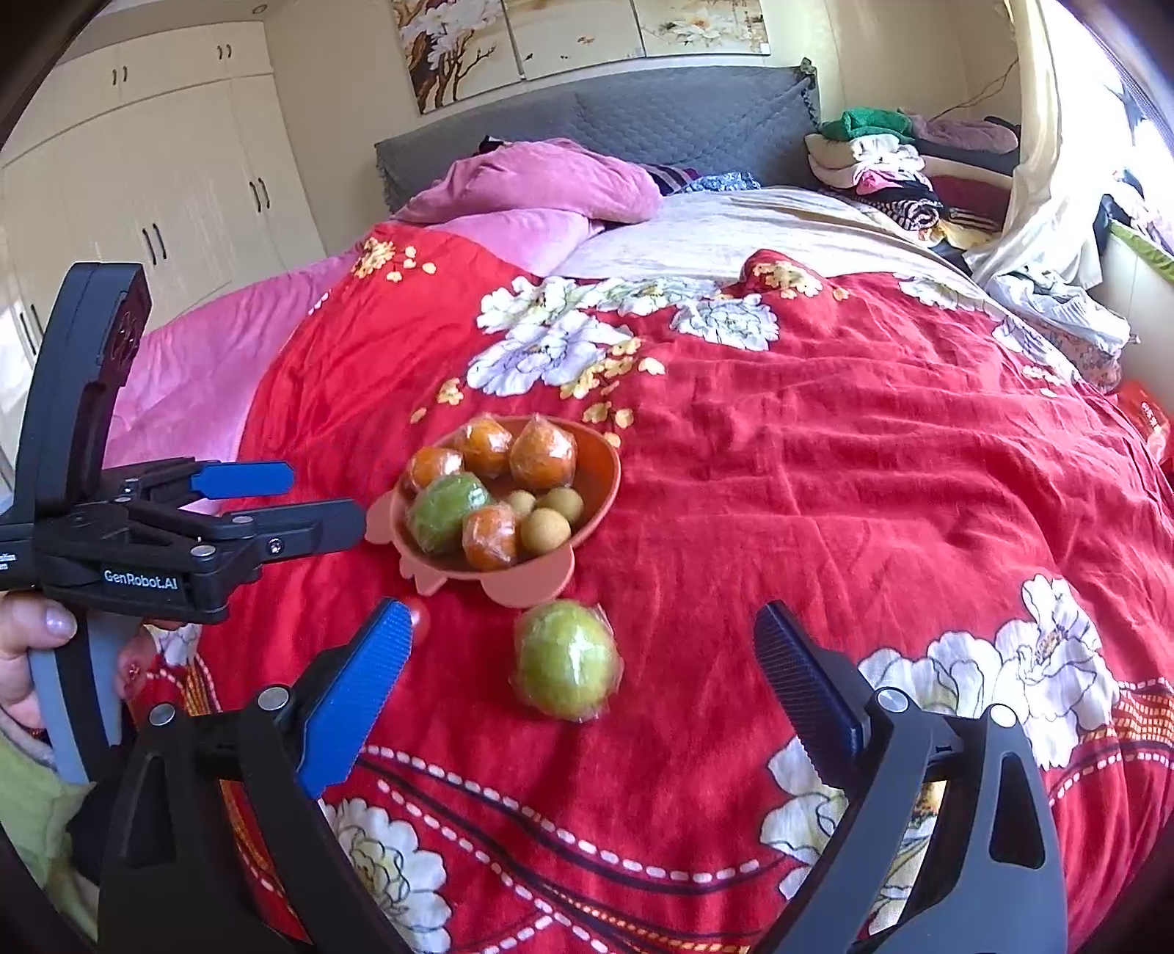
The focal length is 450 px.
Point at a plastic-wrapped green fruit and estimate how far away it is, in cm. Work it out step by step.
Position in the image: (438, 514)
Edge pixels: (421, 549), (470, 473)
Apparent size = √((470 − 421)² + (549 − 473)²) = 90 px
True size ≈ 5.2 cm
Depth = focal length × true size / apparent size = 450 × 5.2 / 90 = 26.0 cm
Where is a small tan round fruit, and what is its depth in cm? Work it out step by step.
Position in the image: (544, 531)
Edge pixels: (524, 544), (563, 516)
Apparent size = √((563 − 524)² + (544 − 516)²) = 48 px
True size ≈ 2.4 cm
Depth = focal length × true size / apparent size = 450 × 2.4 / 48 = 22.5 cm
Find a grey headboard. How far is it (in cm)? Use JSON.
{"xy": [706, 120], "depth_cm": 139.1}
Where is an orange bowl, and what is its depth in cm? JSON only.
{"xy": [536, 581], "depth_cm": 20.9}
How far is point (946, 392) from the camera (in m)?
0.24
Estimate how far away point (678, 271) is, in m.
0.61
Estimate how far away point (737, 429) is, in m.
0.27
